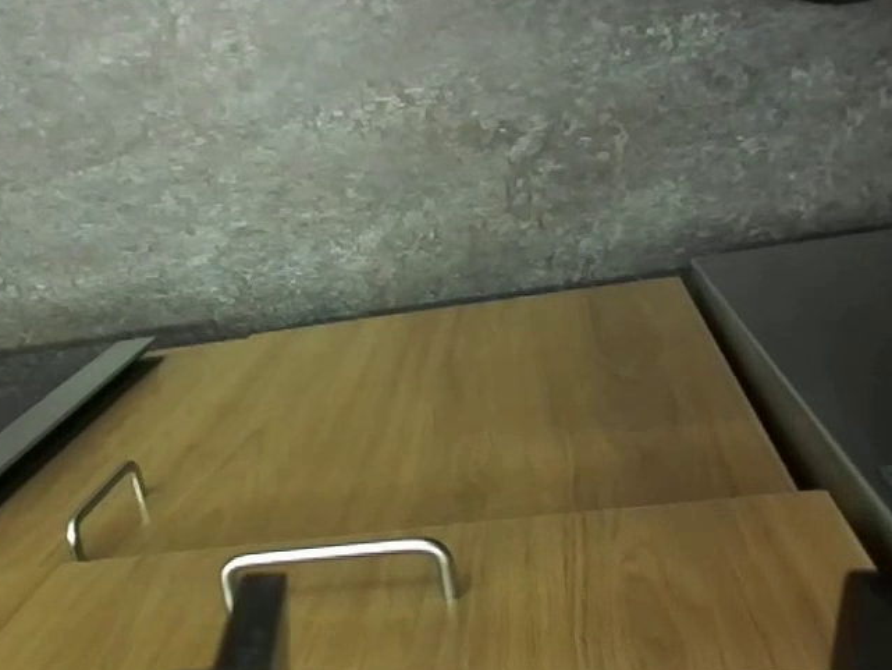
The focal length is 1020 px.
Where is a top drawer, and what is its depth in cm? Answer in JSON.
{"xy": [540, 404], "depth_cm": 76.0}
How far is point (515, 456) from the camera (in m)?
0.673
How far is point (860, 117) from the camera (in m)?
1.049
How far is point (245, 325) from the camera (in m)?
1.228
